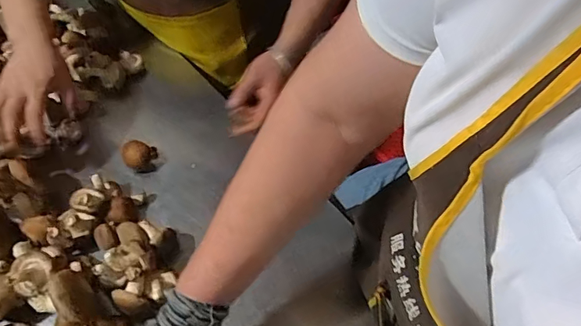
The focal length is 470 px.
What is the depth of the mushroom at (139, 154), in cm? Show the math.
Opposite edges: (121, 155), (158, 155)
True span ~ 5.4 cm
Span in the image = 158 - 121 = 37 px
Distance from the camera = focal length * true span / span in the image = 470 * 5.4 / 37 = 68.6 cm
